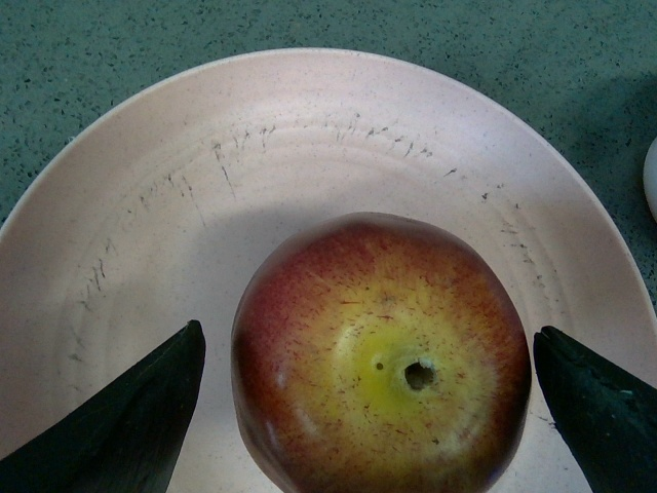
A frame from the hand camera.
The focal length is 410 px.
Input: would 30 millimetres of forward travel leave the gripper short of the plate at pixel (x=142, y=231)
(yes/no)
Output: yes
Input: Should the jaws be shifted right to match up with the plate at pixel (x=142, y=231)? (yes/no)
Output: no
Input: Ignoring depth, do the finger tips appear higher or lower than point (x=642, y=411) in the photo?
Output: higher
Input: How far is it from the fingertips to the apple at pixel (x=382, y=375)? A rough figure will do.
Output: 2 centimetres
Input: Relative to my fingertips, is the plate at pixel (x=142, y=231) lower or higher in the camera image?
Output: higher
